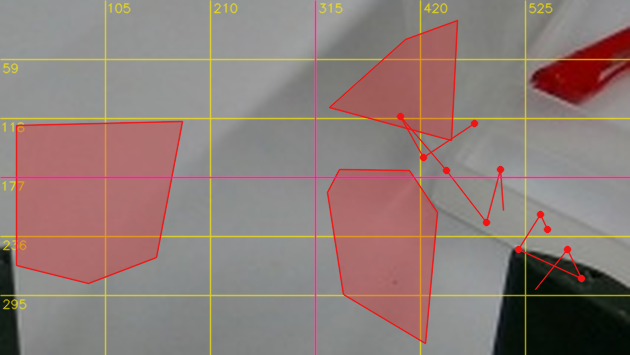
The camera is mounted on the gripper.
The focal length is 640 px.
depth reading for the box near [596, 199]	21.2 cm
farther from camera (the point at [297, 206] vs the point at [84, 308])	The point at [297, 206]
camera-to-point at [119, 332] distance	15.9 cm
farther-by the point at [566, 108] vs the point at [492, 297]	5.4 cm
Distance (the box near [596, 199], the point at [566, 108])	3.9 cm
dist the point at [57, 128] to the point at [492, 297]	14.1 cm
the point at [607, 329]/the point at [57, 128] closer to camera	The point at [607, 329]
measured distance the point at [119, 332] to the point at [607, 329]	11.7 cm
